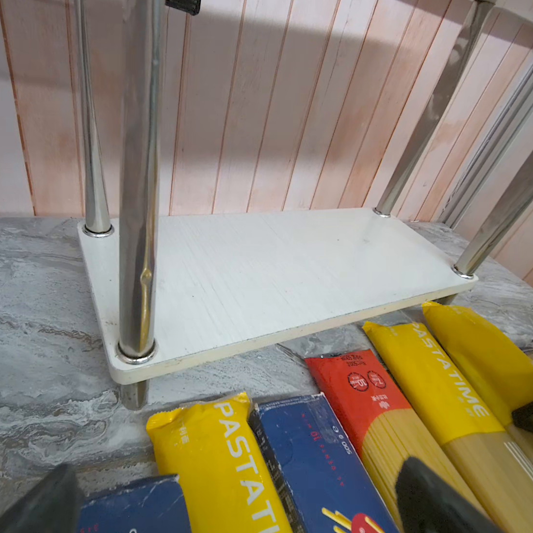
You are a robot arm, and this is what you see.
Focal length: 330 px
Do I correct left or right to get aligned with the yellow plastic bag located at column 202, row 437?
Pretty sure it's left.
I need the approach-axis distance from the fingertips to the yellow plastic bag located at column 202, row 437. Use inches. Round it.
4 in from the fingertips.
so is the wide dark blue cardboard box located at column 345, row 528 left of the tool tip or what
no
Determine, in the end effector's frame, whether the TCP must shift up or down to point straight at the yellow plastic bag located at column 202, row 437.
Move down.
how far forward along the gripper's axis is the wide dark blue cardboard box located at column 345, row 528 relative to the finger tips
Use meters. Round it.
0.06 m.
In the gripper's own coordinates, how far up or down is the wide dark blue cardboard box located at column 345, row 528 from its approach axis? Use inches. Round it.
Move 5 in down.
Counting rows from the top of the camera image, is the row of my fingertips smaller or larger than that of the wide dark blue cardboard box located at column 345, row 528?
The row number is smaller for the fingertips.
